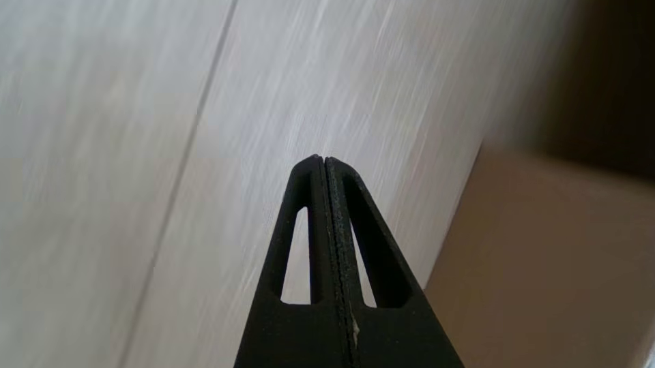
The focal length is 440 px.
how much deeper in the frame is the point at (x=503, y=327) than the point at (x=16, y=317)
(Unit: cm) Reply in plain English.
6.9cm.

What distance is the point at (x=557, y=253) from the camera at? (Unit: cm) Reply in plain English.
Close to 23.3cm.

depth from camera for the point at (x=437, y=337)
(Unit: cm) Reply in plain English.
I'd estimate 7.8cm.

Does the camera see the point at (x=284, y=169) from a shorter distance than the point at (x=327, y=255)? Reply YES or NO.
NO

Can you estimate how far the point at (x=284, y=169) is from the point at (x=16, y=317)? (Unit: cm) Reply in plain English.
Around 13.7cm, point to point.

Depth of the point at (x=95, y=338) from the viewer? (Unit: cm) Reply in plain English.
Estimated at 18.9cm.

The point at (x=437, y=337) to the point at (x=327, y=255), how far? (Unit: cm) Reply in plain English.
Estimated: 2.7cm.

